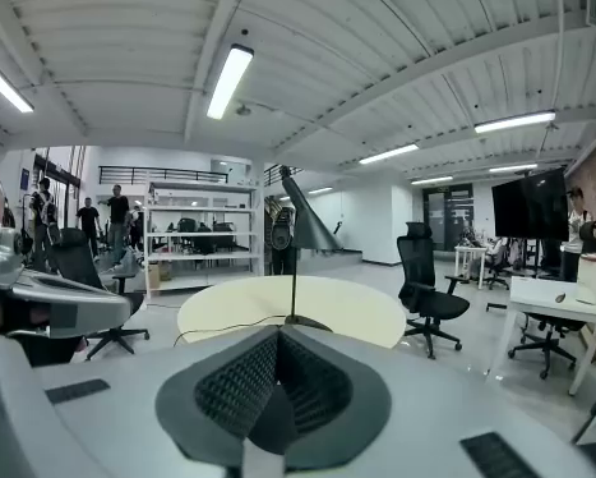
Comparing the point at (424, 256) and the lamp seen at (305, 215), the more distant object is the point at (424, 256).
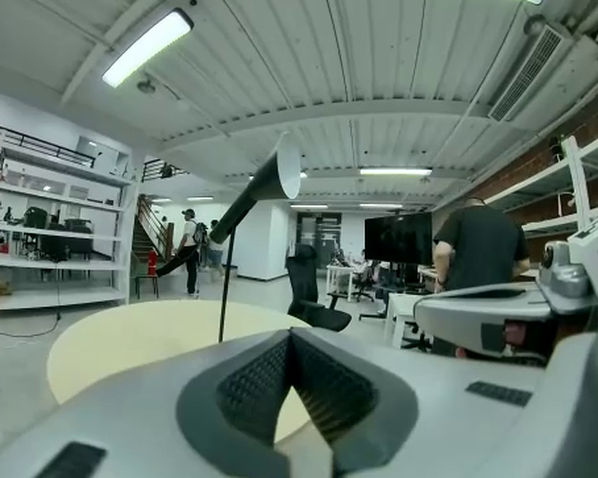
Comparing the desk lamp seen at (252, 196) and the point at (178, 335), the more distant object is the point at (178, 335).
